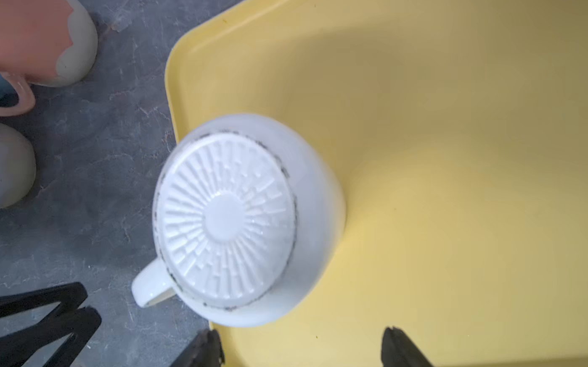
[request] What distance is pixel (496, 226) from the camera at?
[reply] Close to 16.0 cm.
[request] Find the depth of pixel (403, 170).
[reply] It's roughly 17.9 cm from the lens.
[request] How far is pixel (176, 184) away from pixel (152, 351)?
[reply] The distance is about 20.8 cm.
[request] camera to pixel (342, 110) distance pls
[reply] The camera is 19.4 cm from pixel (342, 110).
